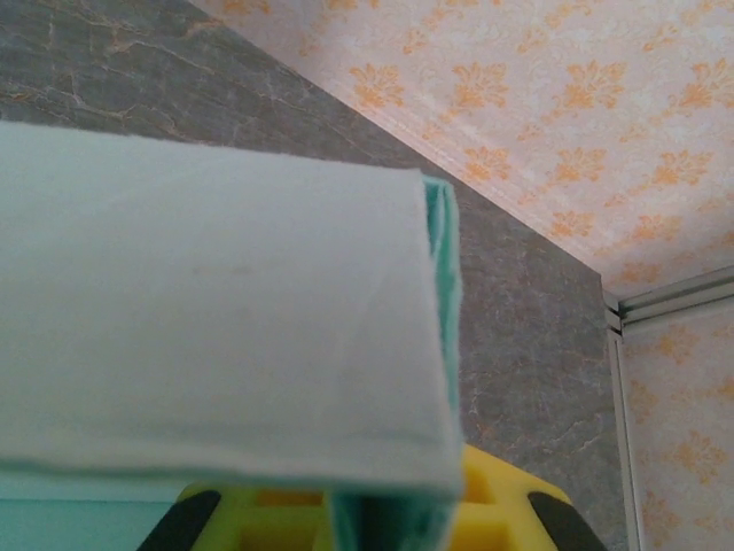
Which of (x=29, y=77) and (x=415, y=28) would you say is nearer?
(x=29, y=77)

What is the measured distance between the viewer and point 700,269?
0.571 metres

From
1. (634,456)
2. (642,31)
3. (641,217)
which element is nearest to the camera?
(642,31)

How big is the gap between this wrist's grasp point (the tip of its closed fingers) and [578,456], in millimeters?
441

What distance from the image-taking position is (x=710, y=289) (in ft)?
1.851

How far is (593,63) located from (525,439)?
335 millimetres

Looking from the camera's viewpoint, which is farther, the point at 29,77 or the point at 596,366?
the point at 596,366

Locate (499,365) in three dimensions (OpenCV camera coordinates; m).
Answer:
(0.123, 0.090, 0.432)

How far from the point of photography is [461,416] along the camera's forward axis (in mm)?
384

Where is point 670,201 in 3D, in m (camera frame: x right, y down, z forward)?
(0.325, -0.076, 0.483)

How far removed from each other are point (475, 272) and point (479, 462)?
1.311 ft

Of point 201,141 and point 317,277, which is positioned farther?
point 201,141

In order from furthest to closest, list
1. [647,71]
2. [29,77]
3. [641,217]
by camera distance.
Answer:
1. [641,217]
2. [647,71]
3. [29,77]

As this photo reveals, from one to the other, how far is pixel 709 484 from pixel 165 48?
69.1 cm

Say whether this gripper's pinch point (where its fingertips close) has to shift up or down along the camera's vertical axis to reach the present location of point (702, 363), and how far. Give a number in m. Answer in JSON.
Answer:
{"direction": "down", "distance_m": 0.079}

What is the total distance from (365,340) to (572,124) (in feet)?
1.426

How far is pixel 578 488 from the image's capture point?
0.434 m

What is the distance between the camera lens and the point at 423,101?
0.426 metres

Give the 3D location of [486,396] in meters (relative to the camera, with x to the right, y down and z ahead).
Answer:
(0.105, 0.114, 0.409)

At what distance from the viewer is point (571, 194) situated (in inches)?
19.59

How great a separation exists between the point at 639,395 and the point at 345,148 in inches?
20.04

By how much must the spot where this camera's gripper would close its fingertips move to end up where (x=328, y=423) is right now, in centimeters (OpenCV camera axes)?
(-0.6, -1.7, -4.0)

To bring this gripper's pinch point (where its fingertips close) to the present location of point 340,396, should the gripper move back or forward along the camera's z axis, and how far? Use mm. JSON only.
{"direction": "back", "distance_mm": 38}

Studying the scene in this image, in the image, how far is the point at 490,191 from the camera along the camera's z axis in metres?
0.511

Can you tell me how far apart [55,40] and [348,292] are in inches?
13.92

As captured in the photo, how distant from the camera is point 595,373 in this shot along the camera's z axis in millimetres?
519

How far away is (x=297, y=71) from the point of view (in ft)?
1.375
